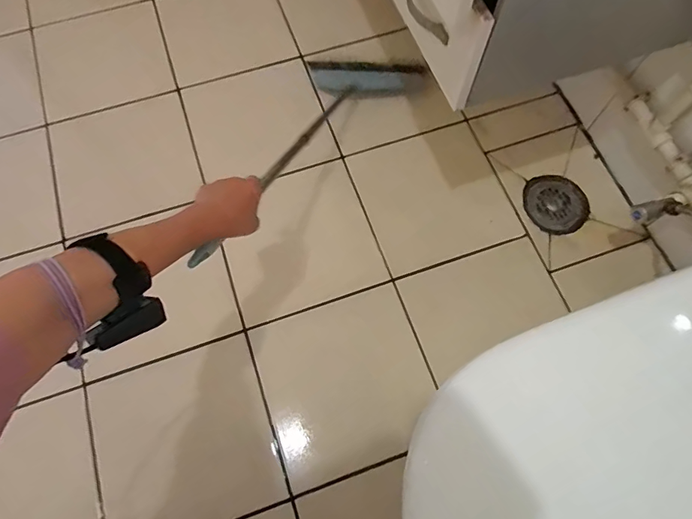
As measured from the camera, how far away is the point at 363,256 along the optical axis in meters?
0.92

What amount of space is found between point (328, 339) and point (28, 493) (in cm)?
56.9

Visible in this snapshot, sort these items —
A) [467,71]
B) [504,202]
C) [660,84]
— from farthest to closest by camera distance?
[504,202] → [660,84] → [467,71]

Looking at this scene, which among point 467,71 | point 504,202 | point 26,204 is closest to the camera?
point 467,71

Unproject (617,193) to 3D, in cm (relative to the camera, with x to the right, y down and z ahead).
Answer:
(60.3, -14.8, 100.1)

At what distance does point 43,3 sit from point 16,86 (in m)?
0.24

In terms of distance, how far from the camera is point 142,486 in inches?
31.21

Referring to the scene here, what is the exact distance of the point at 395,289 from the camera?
0.90 m

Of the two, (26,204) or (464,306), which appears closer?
(464,306)

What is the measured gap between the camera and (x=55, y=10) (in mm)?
1203

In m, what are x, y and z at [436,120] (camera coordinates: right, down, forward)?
(0.206, -0.317, 1.026)

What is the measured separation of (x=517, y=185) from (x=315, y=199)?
0.45 metres

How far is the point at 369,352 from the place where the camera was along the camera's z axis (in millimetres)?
861

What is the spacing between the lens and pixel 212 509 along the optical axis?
2.538ft

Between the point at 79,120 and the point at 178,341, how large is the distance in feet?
2.05

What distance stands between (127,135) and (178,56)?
266 millimetres

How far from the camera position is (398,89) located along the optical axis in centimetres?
104.7

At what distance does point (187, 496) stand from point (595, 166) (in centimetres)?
106.5

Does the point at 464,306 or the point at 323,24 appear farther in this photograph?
the point at 323,24

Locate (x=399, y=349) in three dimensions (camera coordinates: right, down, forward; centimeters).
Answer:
(10.2, 17.0, 85.5)

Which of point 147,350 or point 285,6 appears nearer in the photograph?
point 147,350

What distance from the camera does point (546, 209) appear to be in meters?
0.97

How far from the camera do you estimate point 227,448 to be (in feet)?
2.68
